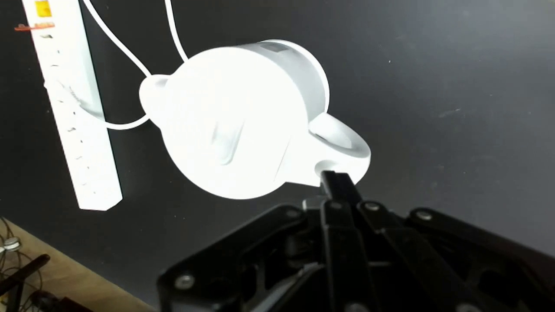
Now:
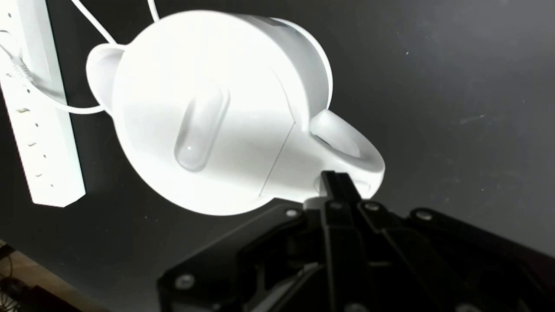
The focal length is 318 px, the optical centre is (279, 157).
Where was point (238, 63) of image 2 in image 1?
[252, 83]
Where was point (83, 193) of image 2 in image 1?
[121, 198]
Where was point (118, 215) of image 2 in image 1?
[151, 216]
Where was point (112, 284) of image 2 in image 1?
[147, 278]
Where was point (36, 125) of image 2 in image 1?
[81, 141]
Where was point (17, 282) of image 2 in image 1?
[47, 295]
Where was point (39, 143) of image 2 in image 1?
[84, 156]
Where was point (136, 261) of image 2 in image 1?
[168, 256]
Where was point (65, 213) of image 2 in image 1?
[107, 216]
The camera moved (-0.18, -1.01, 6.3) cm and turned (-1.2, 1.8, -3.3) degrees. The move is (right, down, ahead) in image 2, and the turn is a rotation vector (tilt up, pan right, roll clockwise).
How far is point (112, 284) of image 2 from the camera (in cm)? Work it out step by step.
In image 1: (147, 278)
Lens distortion: small
Corrected for the turn = (147, 278) rotated by (1.2, -1.8, 3.3) degrees = (130, 264)
Parallax in y = 264 - 284 = -20 px
Pixels from centre = 264 - 157 = 107 px
Depth = (focal length · move down - pixels from centre · move ahead) / parallax = (318 · (-1.01) - 107 · 6.3) / (-20) = (-321.18 - 674.1) / (-20) = -995.28 / (-20) = 49.8 cm
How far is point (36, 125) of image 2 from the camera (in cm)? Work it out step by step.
In image 1: (81, 141)
Lens distortion: small
Corrected for the turn = (81, 141) rotated by (1.2, -1.8, 3.3) degrees = (68, 122)
Parallax in x = 68 - 36 = 32 px
Pixels from centre = 68 - 279 = -211 px
Depth = (focal length · move right - pixels from centre · move ahead) / parallax = (318 · (-0.18) - (-211) · 6.3) / 32 = (-57.24 - (-1329.3)) / 32 = 1272.06 / 32 = 39.8 cm
